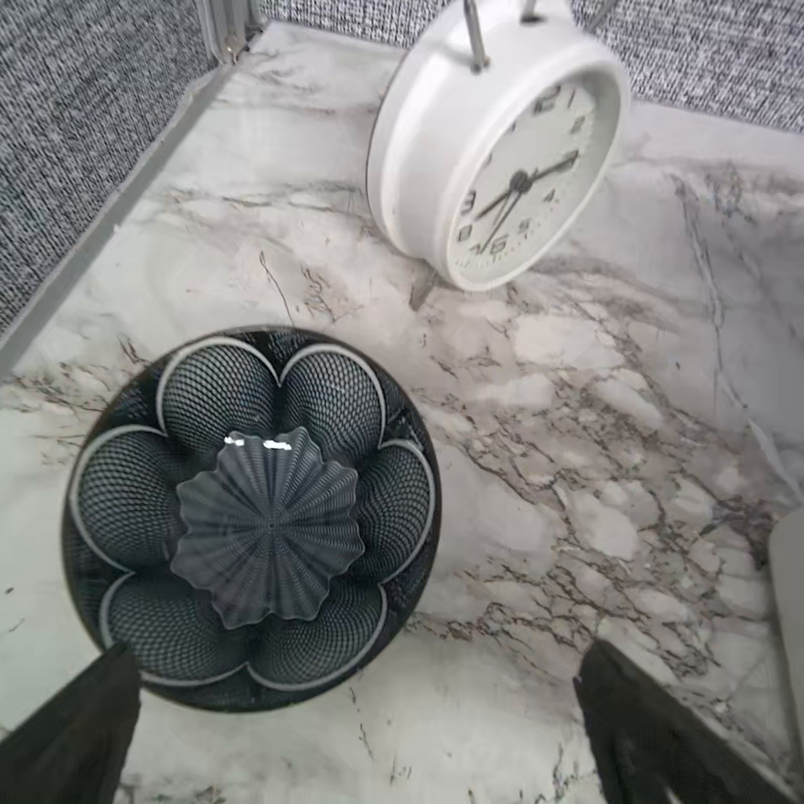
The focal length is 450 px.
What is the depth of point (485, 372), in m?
0.233
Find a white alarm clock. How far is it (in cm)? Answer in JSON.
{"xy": [507, 98], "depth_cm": 16.2}
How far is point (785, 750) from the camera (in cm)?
16.6
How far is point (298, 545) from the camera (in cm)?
17.5
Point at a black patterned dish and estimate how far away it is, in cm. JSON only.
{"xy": [252, 512], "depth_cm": 18.0}
